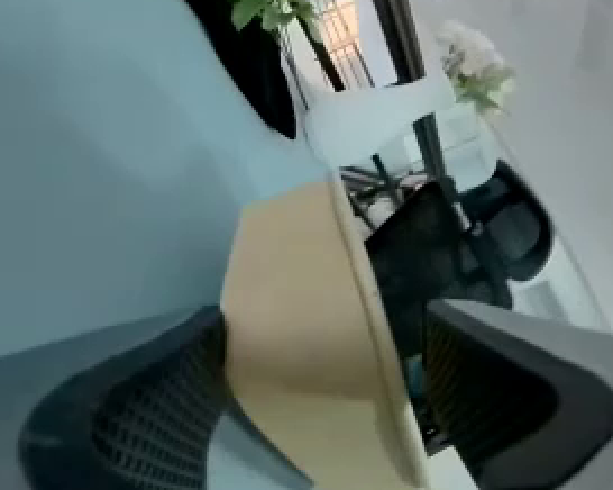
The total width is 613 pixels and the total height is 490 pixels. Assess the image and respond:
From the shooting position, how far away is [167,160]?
15.6 cm

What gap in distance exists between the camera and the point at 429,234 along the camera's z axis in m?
0.89

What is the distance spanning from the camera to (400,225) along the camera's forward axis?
1.01m

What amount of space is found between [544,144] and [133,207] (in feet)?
15.11

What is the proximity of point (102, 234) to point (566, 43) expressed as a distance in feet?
17.50

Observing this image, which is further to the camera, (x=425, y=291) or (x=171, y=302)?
(x=425, y=291)

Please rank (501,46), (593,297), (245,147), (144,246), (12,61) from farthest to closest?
(501,46) → (593,297) → (245,147) → (144,246) → (12,61)

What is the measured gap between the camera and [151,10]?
0.534ft

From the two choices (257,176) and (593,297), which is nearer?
(257,176)

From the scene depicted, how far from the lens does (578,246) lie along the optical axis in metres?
3.11

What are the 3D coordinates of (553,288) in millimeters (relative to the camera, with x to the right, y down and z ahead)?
(3570, 839, 4458)

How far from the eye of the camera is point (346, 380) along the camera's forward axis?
0.09m

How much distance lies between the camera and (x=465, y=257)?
2.538ft

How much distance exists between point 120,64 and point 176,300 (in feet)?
0.36

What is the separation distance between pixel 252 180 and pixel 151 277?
0.429 feet

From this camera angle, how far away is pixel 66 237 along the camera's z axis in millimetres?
98

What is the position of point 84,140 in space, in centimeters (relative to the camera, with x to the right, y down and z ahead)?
(-8.3, -3.4, 11.0)

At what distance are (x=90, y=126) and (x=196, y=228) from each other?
0.226 ft

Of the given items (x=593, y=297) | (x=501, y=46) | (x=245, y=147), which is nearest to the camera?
(x=245, y=147)

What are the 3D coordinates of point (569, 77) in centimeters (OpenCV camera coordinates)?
(352.2, -199.7, 337.9)

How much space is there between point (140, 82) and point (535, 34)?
225.19 inches

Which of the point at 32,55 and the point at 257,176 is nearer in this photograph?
the point at 32,55

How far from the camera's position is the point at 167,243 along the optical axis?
143 millimetres
